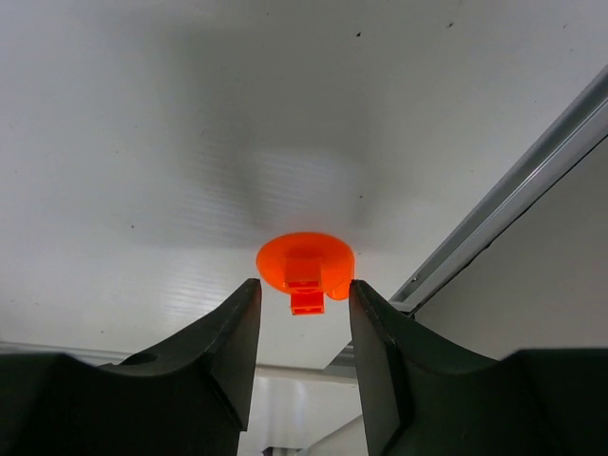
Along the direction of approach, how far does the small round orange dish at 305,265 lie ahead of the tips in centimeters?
approx. 1.5 cm
